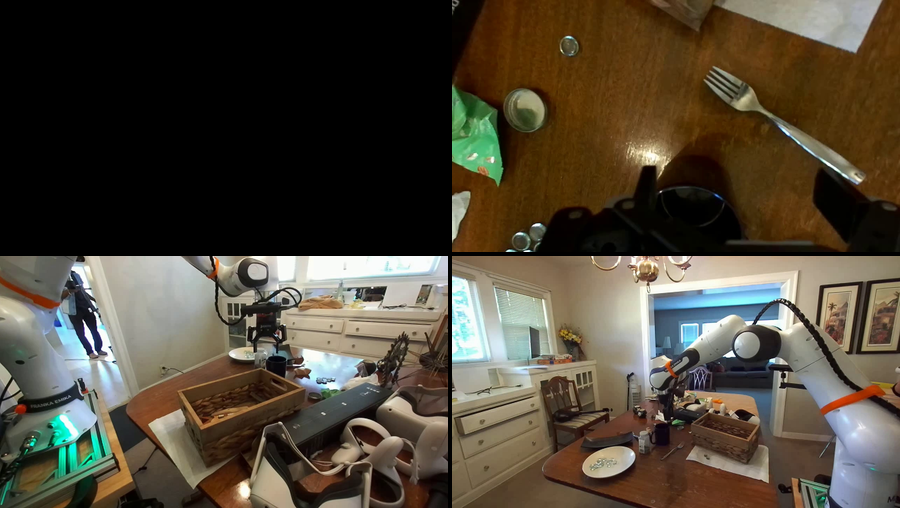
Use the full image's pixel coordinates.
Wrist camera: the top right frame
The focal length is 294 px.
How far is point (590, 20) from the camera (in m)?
0.28
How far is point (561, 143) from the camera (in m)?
0.31
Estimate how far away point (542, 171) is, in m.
0.32
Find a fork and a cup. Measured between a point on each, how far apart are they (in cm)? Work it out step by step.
Fork: at (804, 140), depth ≈ 27.6 cm
Cup: at (696, 202), depth ≈ 28.8 cm
Gap across the image ≈ 11.7 cm
Depth gap = 28.8 − 27.6 = 1.2 cm
Total distance = √(gap across the image² + depth gap²) = √(11.7² + 1.2²) = 11.8 cm
